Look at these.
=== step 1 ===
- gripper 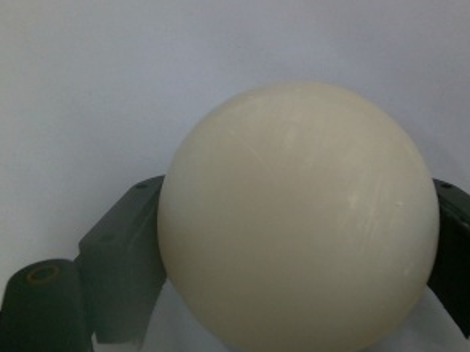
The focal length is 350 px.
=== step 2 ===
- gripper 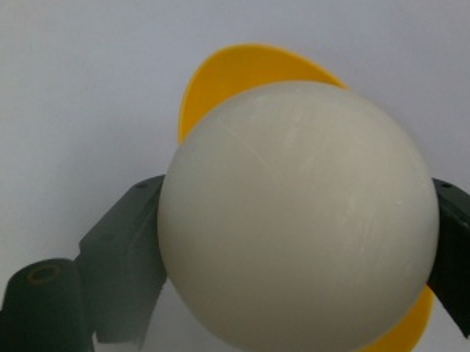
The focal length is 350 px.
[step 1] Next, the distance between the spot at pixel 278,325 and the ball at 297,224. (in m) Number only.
0.020
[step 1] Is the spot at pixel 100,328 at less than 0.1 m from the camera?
Yep.
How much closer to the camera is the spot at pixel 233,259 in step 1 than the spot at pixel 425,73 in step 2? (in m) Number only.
0.110
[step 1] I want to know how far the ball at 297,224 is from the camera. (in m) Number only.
0.065
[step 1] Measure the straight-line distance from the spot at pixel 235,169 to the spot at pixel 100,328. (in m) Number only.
0.042
